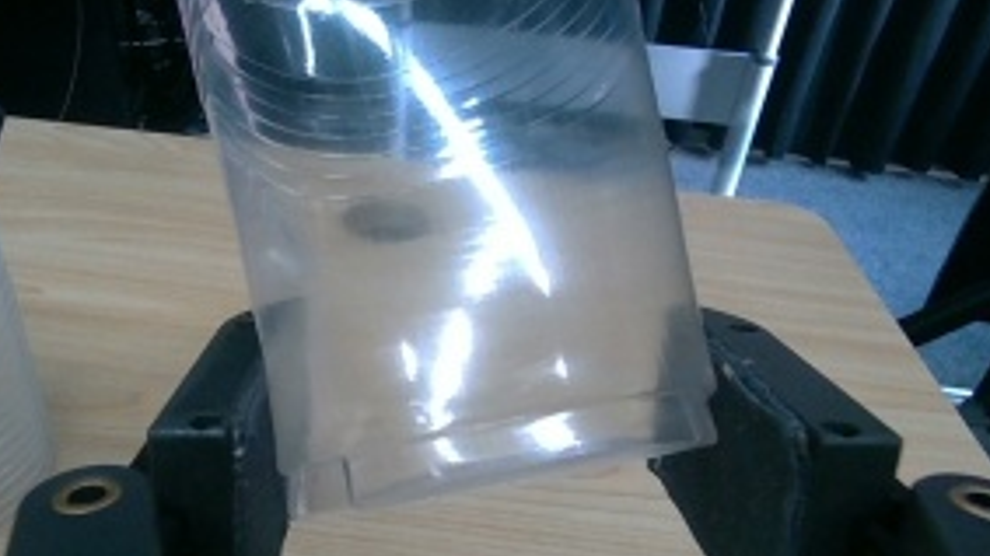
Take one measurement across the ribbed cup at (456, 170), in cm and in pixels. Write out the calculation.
Real size ≈ 4.8 cm
Edge pixels: (235, 216), (660, 129)
Apparent size = sqrt((660 - 235)^2 + (216 - 129)^2) = 434 px
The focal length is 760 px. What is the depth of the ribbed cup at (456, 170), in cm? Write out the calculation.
Distance = focal length * real size / apparent size = 760 * 4.8 / 434 = 8.4 cm
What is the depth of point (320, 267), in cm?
7.9
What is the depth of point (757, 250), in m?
0.408
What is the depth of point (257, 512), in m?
0.075
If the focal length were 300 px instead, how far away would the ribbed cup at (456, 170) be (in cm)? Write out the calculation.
Distance = focal length * real size / apparent size = 300 * 4.8 / 434 = 3.3 cm
